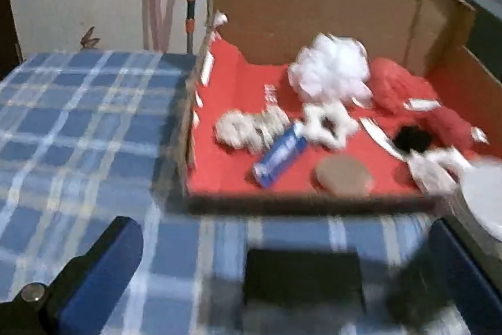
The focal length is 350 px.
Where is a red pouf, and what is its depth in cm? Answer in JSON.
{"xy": [397, 87], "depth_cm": 40.3}
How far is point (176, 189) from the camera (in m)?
0.29
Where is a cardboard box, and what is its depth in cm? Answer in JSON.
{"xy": [329, 10], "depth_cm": 44.1}
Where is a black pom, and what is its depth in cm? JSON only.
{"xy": [414, 140], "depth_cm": 35.0}
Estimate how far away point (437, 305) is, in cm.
18.8
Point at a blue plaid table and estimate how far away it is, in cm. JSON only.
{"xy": [29, 157], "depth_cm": 29.2}
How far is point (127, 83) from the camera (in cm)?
41.9
